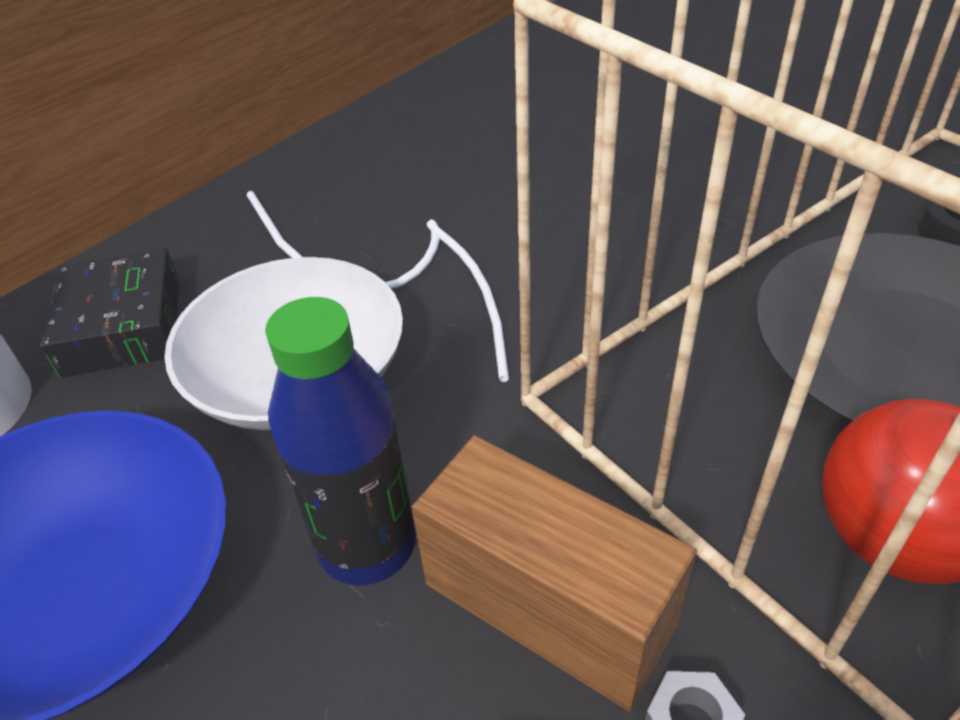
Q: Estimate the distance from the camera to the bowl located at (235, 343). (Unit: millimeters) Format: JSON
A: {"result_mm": 484}
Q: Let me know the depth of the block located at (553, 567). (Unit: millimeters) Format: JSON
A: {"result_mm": 307}
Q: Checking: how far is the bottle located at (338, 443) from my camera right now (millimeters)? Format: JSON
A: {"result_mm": 307}
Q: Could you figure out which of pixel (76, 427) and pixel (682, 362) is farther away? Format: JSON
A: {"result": "pixel (76, 427)"}
